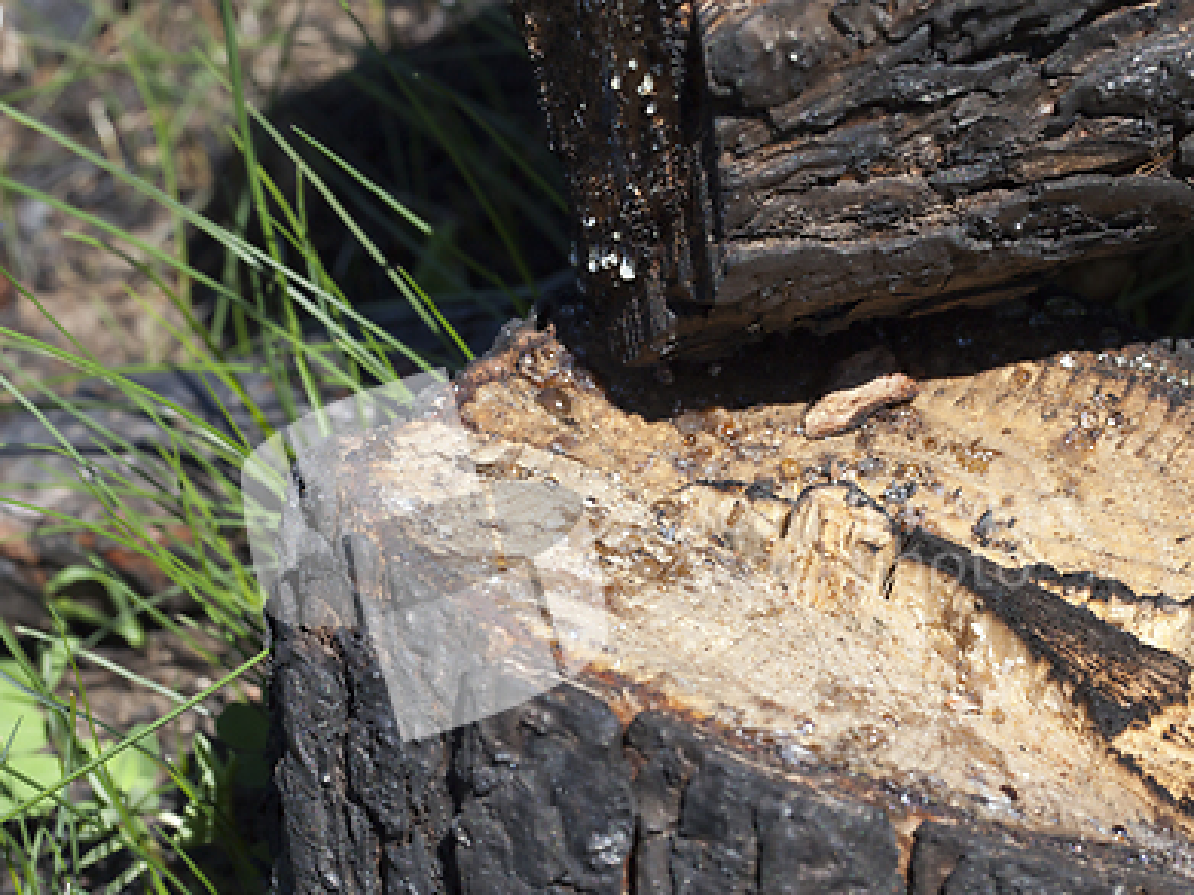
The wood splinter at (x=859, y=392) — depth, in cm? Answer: It's about 44.9 cm away.
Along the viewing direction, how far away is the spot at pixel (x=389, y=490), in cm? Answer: That's 40.5 cm.
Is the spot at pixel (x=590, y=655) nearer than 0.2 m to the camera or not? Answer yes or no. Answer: No.
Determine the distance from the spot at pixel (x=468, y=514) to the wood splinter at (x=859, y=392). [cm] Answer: The distance is about 12.9 cm.
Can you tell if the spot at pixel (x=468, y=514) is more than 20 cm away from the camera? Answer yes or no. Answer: Yes.
